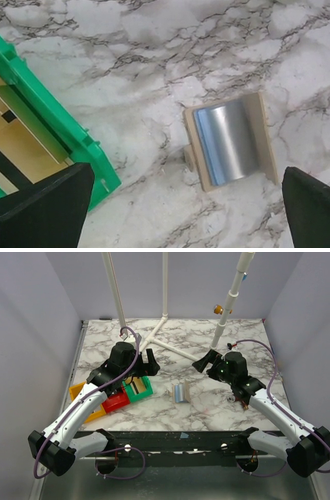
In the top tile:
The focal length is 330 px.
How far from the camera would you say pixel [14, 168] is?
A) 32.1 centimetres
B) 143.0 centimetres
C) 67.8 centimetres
A
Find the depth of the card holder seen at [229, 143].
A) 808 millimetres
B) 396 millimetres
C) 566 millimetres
B
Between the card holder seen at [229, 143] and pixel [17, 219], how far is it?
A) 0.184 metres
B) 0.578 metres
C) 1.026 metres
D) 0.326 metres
D
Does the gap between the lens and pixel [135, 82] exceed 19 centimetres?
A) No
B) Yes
B
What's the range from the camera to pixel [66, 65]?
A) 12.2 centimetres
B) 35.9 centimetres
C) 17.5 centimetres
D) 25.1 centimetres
B
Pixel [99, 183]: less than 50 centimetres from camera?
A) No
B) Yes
B
